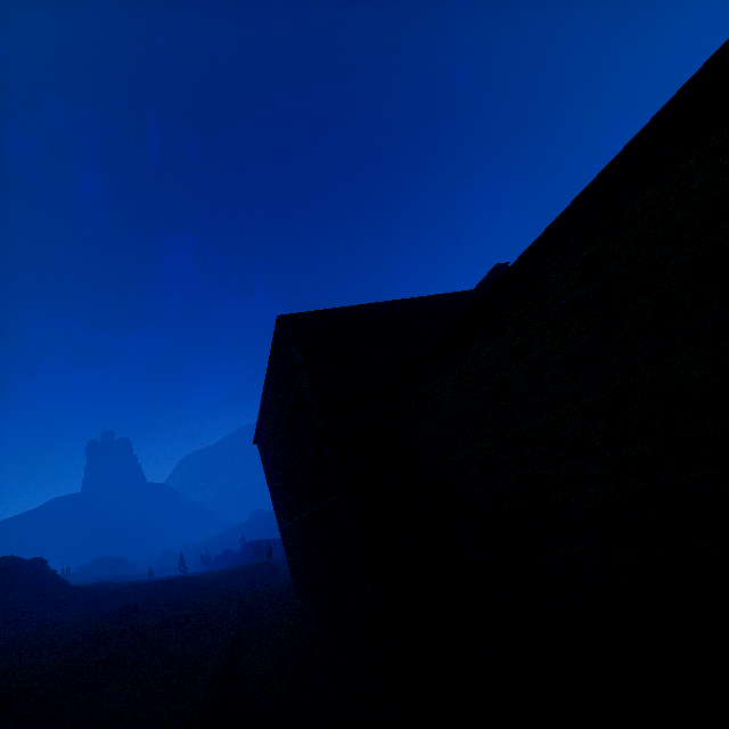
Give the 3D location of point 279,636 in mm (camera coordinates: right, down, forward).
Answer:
(-4460, 14277, 19156)

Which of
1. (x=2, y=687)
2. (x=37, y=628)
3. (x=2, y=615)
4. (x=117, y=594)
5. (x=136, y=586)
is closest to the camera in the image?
(x=2, y=687)

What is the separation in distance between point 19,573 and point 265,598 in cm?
3397

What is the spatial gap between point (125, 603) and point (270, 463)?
98.1ft

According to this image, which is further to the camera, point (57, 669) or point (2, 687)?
point (57, 669)

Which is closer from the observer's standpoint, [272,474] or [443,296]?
[443,296]

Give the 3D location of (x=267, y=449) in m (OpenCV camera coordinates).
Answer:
(-5.94, 5.17, 22.22)

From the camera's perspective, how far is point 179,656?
65.5 ft

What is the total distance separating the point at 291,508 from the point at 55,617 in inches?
1300

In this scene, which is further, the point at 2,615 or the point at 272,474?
the point at 2,615

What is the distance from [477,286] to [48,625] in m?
42.4

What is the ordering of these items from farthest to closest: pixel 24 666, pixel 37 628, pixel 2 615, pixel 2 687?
pixel 2 615 > pixel 37 628 > pixel 24 666 > pixel 2 687

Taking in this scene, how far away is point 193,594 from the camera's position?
122 feet

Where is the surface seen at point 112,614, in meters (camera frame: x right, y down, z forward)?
(-22.32, 22.12, 32.25)

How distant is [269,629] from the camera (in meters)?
21.6

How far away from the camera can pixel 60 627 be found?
1189 inches

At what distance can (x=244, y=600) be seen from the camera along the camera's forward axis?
31188mm

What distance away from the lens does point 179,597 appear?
120ft

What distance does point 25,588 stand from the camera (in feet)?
127

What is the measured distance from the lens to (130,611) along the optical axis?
32219 mm

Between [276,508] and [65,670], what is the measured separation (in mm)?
11391

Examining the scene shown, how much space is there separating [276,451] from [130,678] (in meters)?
11.9

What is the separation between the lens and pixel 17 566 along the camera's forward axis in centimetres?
4225
